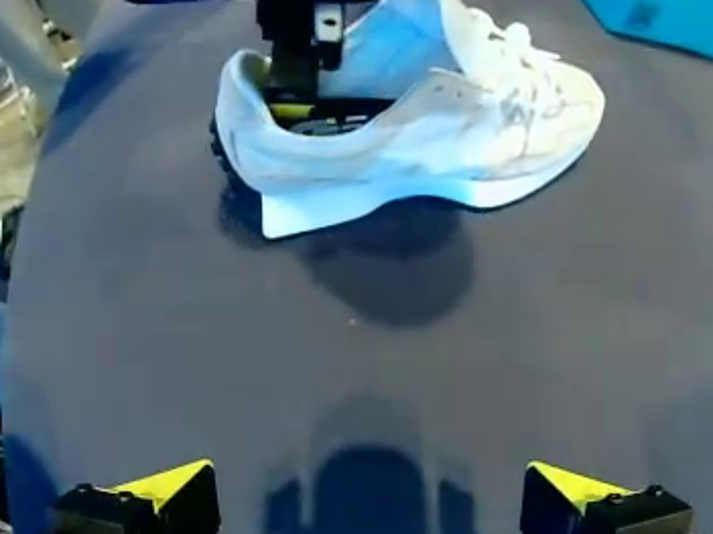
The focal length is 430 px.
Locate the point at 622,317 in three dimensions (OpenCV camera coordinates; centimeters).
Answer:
(19.4, 3.3, 26.7)

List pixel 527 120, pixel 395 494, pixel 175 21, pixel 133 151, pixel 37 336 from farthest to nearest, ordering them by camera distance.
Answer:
pixel 175 21 → pixel 133 151 → pixel 37 336 → pixel 527 120 → pixel 395 494

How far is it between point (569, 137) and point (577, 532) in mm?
270

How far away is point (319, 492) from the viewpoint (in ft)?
0.76

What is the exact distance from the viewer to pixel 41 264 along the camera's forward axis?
30.1 cm

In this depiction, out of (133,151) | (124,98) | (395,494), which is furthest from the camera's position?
(124,98)

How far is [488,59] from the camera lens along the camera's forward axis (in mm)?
208

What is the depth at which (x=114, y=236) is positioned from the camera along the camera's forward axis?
306mm

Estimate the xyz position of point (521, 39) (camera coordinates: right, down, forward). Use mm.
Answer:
(106, -155, 242)

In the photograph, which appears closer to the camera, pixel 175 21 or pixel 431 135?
pixel 431 135

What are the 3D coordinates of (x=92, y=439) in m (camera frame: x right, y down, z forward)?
(-0.192, 0.118, 0.246)

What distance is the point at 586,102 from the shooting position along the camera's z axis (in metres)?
0.27

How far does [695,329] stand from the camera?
0.26 m

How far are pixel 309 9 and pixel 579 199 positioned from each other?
254 mm

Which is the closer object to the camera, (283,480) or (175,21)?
(283,480)

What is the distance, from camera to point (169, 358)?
268mm

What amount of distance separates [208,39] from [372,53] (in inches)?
9.48

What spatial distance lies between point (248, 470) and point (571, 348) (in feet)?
0.75

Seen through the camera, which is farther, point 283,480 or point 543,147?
point 543,147

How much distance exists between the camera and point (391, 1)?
0.729 feet

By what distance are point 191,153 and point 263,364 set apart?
7.45 inches

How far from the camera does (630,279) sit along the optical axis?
27.8 centimetres

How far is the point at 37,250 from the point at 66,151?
110 millimetres
